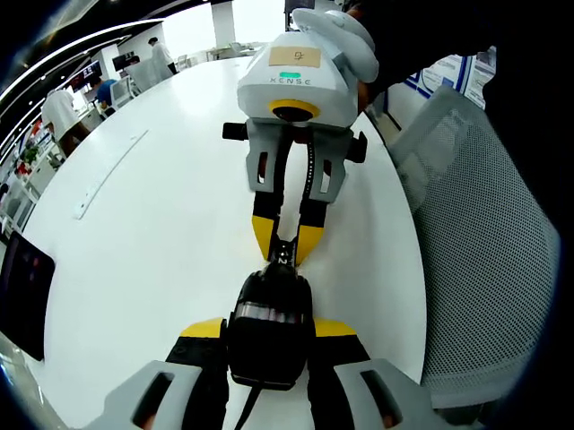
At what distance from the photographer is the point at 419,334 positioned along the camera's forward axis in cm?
14.2

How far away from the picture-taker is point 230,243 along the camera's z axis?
20.6 cm

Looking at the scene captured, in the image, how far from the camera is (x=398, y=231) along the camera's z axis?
212 millimetres

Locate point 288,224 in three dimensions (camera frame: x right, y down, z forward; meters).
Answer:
(0.013, -0.003, 0.218)

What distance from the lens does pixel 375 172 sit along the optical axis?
0.885ft

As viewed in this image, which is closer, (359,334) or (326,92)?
(326,92)

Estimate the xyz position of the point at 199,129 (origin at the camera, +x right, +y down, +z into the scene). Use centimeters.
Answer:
(-16.8, -21.3, 35.0)

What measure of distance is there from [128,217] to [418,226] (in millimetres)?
452

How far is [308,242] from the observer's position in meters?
0.171

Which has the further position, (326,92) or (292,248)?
(292,248)

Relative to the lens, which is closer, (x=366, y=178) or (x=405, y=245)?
(x=405, y=245)

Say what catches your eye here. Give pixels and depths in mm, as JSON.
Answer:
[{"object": "black tape measure", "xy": [270, 308], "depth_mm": 92}]

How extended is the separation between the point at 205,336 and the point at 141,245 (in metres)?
0.192

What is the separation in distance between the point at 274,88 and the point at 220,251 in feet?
0.557

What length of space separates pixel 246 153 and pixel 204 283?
0.691 ft

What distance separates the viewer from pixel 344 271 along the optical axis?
0.614 feet

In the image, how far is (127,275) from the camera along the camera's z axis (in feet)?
0.593

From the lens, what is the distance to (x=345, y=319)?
6.34 inches
